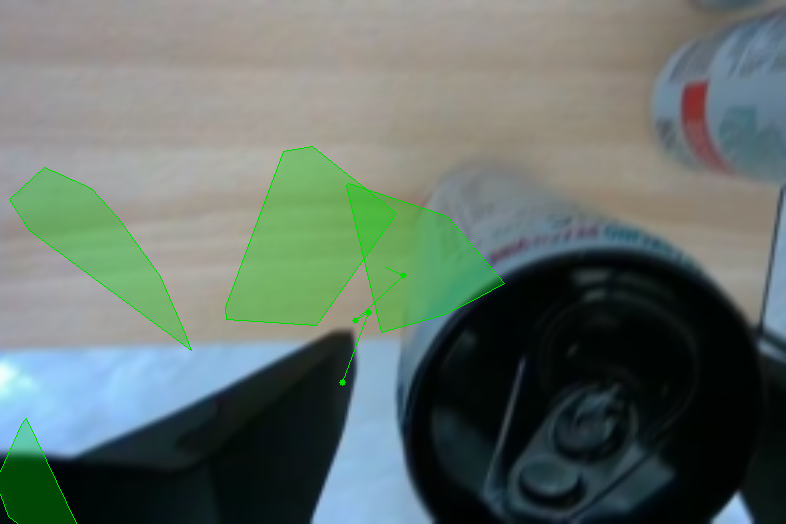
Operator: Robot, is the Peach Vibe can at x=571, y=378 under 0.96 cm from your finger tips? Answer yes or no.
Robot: No.
